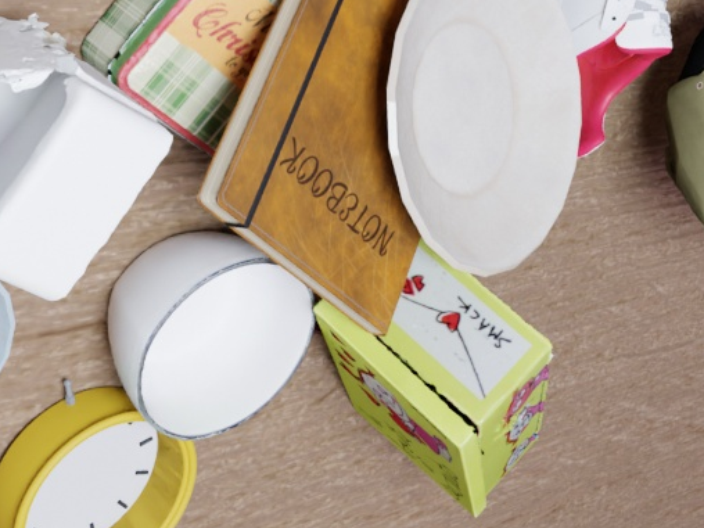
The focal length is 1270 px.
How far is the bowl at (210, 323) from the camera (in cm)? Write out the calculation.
Endpoints: (210, 231), (210, 436)
Physical size ~ 11.6 cm
Size in pixels = 436 - 231 = 205 px
Depth = focal length * physical size / size in pixels = 1270 * 11.6 / 205 = 71.9 cm
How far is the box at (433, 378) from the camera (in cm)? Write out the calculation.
Endpoints: (316, 302), (508, 472)
Physical size ~ 16.2 cm
Size in pixels = sqrt((508 - 316)**2 + (472 - 302)**2) = 256 px
Depth = focal length * physical size / size in pixels = 1270 * 16.2 / 256 = 80.4 cm
